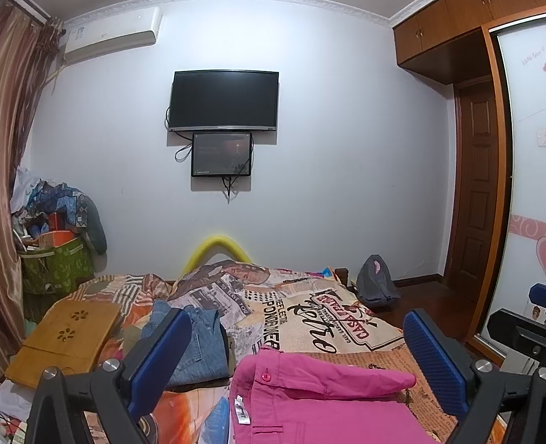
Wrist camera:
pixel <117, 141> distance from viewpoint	153 cm.
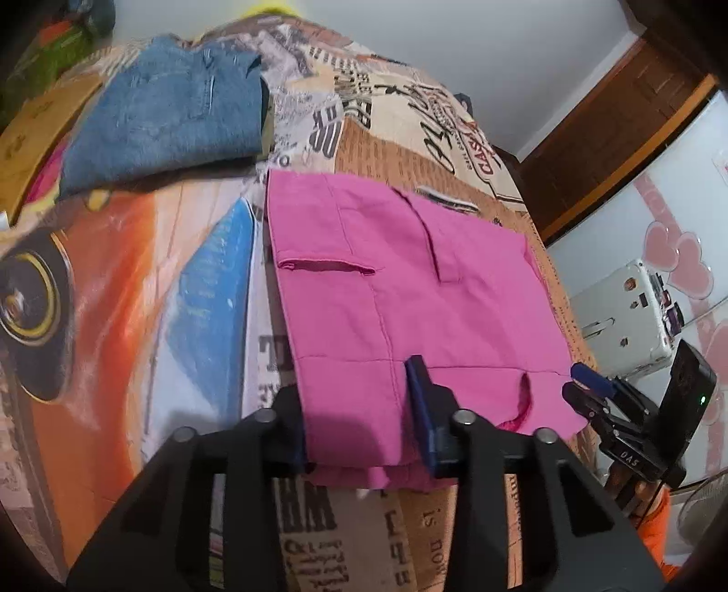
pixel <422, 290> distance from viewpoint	15 cm.
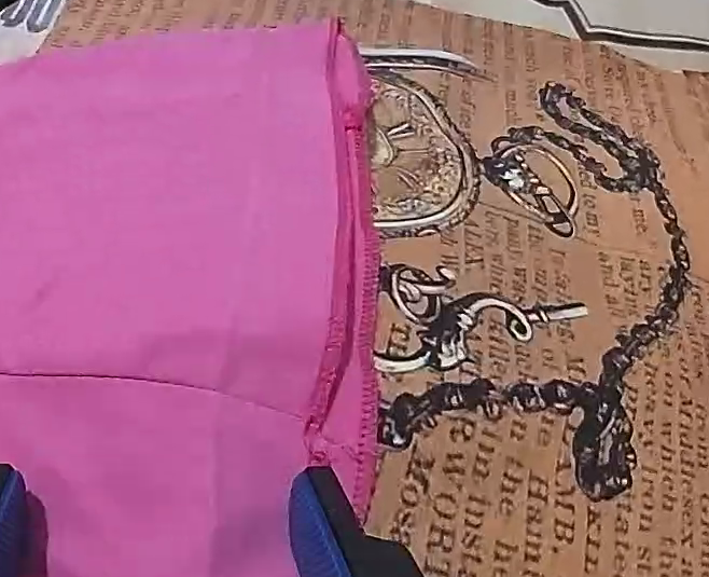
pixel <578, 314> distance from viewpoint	21 cm.
